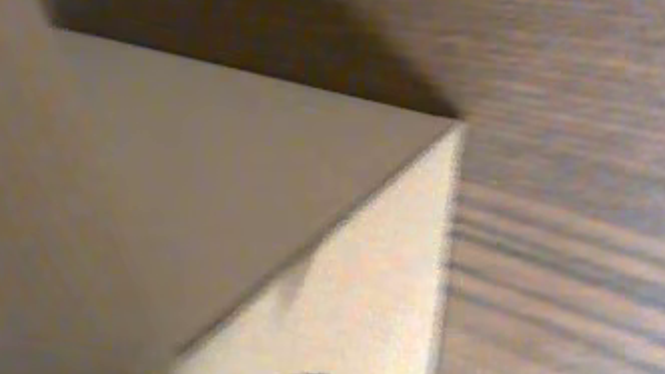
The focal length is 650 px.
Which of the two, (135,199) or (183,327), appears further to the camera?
(135,199)

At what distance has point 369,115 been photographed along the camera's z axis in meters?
0.166

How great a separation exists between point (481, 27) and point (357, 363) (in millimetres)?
79

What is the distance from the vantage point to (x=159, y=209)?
12.0cm

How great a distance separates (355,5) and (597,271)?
0.282ft

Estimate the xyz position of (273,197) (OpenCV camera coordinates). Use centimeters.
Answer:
(-1.2, 0.2, 12.6)

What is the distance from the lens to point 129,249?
108 mm

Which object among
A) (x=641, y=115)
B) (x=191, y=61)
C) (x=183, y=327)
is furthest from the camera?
(x=191, y=61)

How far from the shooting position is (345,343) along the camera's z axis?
13.2 cm

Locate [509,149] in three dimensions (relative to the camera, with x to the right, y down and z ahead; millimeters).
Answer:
(41, -9, 160)

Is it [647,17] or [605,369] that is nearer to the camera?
[647,17]

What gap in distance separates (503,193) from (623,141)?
0.030m

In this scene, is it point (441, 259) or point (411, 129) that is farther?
point (441, 259)

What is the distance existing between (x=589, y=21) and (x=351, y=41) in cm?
5.6

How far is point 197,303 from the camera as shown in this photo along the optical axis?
0.096 m

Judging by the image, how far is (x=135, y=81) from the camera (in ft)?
0.598

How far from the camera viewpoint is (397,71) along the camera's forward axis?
0.167 meters

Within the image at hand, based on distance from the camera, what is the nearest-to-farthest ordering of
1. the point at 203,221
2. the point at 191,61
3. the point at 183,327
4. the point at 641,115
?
the point at 183,327 → the point at 203,221 → the point at 641,115 → the point at 191,61

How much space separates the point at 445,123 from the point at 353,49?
0.100ft

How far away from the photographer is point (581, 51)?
0.142 meters

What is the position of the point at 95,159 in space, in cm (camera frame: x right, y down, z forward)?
(-5.1, -0.6, 13.4)

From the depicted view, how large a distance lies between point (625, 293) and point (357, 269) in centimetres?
7.0

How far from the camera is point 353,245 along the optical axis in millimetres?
126
